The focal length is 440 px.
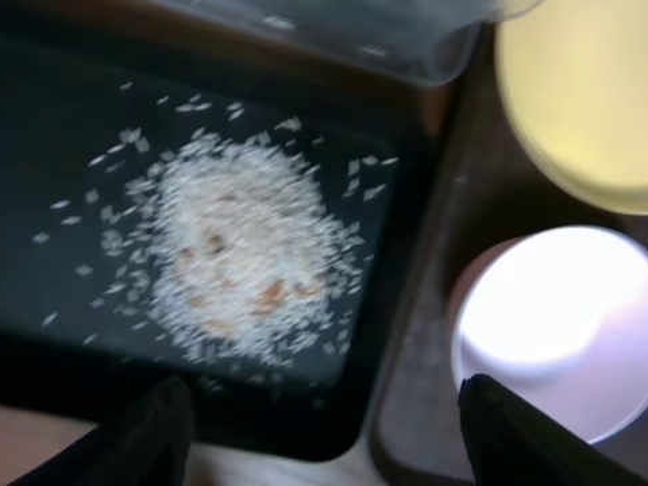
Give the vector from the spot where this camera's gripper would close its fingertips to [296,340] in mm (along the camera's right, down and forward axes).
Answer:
(-15, 24, 165)

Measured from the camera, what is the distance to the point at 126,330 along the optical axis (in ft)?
0.820

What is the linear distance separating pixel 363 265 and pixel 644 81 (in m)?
0.197

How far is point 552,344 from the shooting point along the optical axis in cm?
27.2

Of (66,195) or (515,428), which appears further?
(66,195)

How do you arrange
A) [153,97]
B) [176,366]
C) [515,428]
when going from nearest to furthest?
[515,428], [153,97], [176,366]

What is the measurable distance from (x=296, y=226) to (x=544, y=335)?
16.8 centimetres

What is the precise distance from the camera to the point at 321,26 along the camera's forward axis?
23.1 centimetres

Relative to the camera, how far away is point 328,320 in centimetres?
26.0

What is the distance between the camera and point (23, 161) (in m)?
0.233

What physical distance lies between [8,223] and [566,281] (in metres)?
0.321

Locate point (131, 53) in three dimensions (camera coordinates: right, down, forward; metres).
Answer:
(-0.100, -0.099, 0.227)

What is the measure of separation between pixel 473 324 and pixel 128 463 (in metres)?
0.229

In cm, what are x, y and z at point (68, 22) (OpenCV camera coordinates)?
(-13.0, -11.3, 22.1)

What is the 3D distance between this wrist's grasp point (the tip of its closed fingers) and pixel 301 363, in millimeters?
172

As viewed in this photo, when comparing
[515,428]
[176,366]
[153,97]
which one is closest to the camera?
[515,428]

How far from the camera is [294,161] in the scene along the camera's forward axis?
24.5 cm

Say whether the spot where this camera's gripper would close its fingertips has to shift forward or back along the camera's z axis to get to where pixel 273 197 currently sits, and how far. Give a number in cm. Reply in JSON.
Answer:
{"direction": "forward", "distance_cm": 14.7}

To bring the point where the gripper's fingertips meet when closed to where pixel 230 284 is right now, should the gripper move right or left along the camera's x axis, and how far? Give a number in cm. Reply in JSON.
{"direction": "left", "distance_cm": 5.2}

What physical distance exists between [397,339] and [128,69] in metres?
0.213

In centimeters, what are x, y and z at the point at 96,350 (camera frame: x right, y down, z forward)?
(-13.1, 6.2, 25.0)

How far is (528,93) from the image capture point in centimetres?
24.9

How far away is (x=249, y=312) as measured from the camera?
252 mm

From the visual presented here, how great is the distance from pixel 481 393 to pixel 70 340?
0.790 feet

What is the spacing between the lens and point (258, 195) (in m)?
0.241

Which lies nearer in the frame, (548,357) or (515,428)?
(515,428)

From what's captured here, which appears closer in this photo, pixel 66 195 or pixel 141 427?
pixel 141 427
